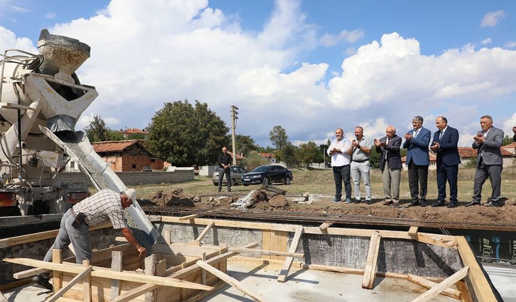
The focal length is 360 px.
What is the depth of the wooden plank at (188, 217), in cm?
593.8
